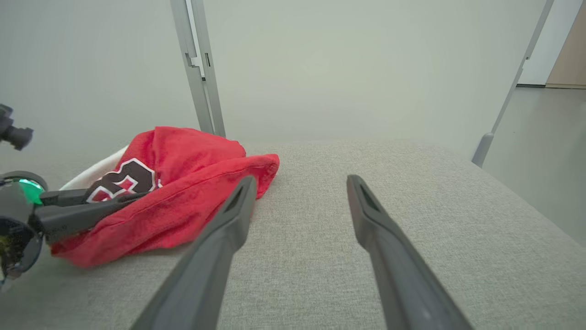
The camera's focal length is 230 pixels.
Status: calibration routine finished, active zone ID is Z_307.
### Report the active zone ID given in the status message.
The active zone ID is Z_307.

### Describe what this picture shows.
A crumpled red cloth with a black and white patterned patch lies on a light grey fabric-like surface next to a dark gripper on the left, with two grey gripper fingers in the foreground and pale panels behind.

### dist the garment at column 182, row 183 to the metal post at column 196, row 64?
55.1 cm

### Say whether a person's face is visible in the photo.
No, no person's face is visible in the photo.

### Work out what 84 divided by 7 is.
84 divided by 7 is 12.

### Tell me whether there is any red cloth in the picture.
Yes, there is red cloth in the picture.

